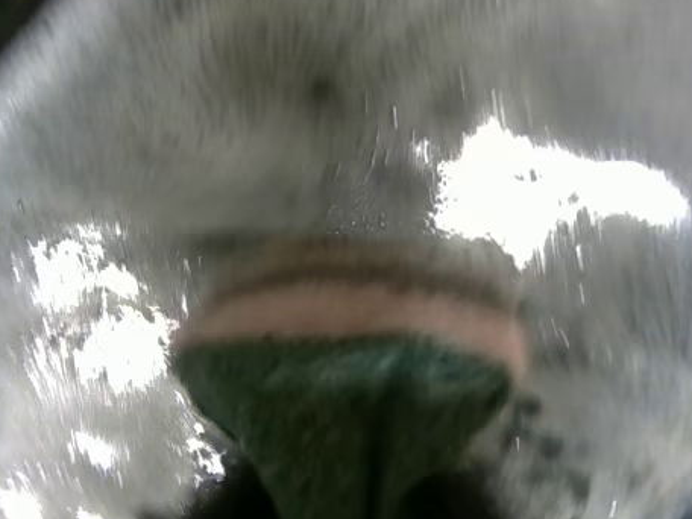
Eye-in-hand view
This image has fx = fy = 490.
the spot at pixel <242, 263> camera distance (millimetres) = 76
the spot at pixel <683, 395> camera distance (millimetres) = 82
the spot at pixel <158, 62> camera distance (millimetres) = 66
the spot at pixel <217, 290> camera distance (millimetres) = 77
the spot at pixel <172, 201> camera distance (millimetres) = 73
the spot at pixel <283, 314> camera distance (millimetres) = 78
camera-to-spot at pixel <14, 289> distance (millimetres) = 76
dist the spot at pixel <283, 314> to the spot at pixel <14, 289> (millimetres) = 42
